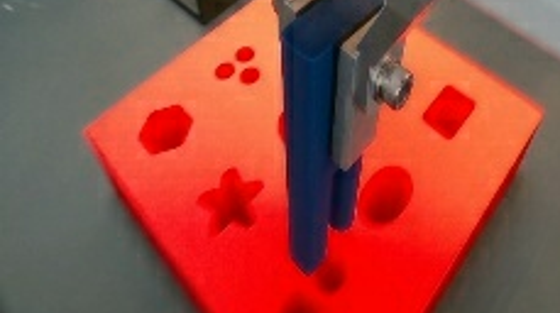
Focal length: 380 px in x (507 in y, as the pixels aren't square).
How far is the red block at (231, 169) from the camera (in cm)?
23.8
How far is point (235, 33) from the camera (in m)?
0.31
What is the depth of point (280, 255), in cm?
21.6
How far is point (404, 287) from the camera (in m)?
0.20
